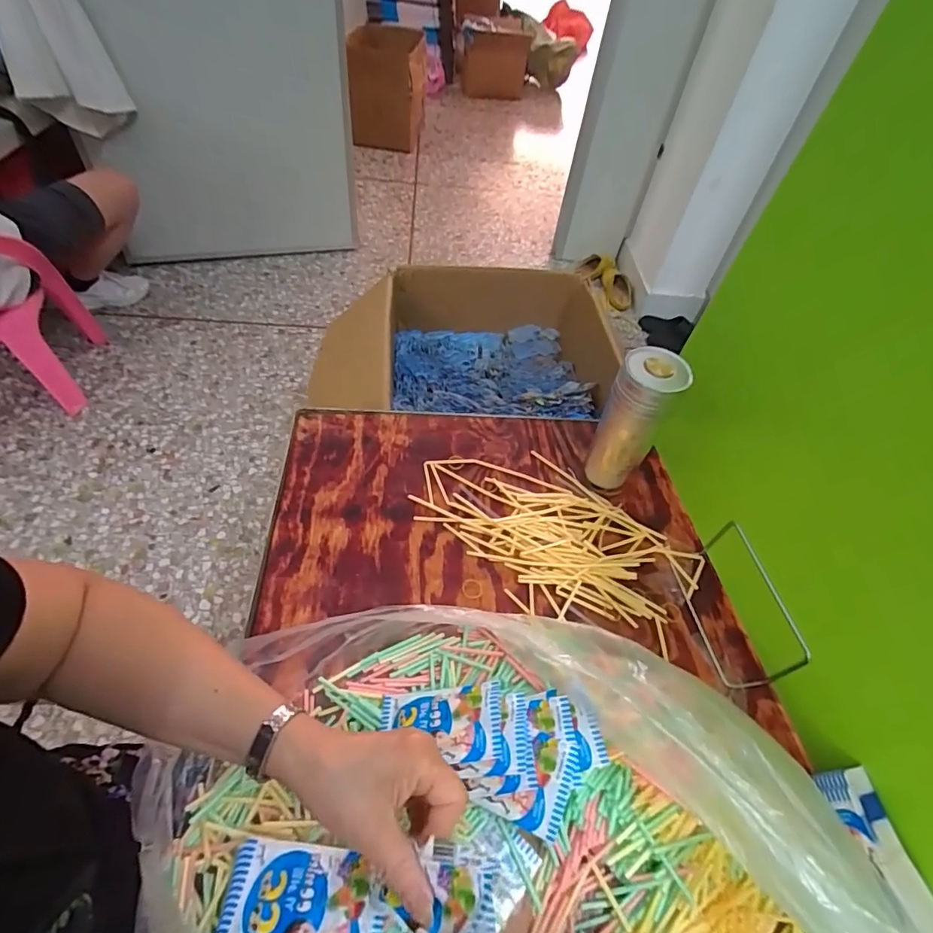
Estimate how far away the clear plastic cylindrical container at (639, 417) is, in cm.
57.5
